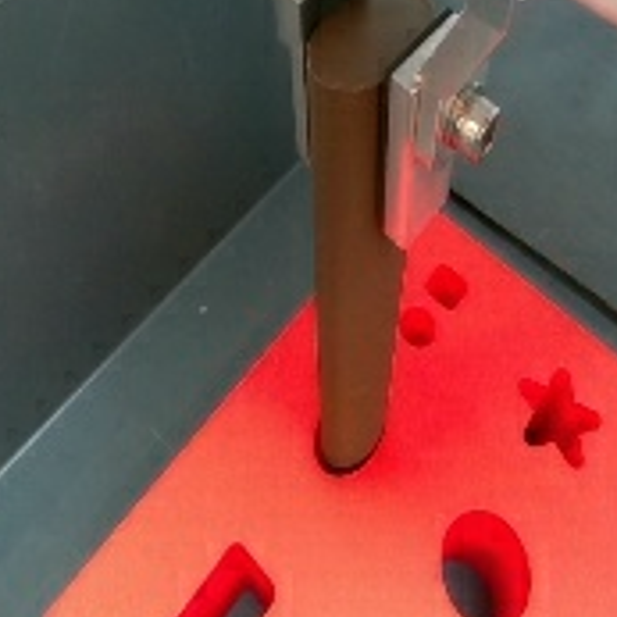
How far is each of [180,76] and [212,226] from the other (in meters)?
0.074

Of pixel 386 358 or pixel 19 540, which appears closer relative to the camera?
pixel 386 358

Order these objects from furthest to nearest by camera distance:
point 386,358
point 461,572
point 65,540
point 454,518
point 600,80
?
point 600,80, point 65,540, point 461,572, point 454,518, point 386,358

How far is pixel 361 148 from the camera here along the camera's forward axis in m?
0.118

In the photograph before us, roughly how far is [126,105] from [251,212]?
0.105m

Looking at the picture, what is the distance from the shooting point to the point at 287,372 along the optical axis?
0.257 metres

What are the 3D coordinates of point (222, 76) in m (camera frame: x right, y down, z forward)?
(-0.049, -0.100, 0.319)

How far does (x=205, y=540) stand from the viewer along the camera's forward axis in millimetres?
223

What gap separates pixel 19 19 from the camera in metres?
0.236

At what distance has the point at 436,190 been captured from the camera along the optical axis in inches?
5.16

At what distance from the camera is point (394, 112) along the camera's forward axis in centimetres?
11.2

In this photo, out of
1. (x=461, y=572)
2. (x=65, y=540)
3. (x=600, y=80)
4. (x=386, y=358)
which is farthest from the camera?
(x=600, y=80)

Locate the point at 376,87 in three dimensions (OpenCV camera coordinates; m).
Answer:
(0.014, -0.033, 0.109)

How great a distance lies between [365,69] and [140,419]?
8.99 inches

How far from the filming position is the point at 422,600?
212 mm

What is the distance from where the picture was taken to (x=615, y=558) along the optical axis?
218 millimetres

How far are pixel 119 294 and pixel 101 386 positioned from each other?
39mm

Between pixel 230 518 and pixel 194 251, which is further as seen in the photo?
pixel 194 251

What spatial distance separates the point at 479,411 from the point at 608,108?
0.174 m

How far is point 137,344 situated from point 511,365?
0.203m

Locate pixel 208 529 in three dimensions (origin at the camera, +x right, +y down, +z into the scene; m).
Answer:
(-0.039, 0.066, 0.225)

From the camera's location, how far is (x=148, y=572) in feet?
0.712

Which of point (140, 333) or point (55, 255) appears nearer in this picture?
point (55, 255)
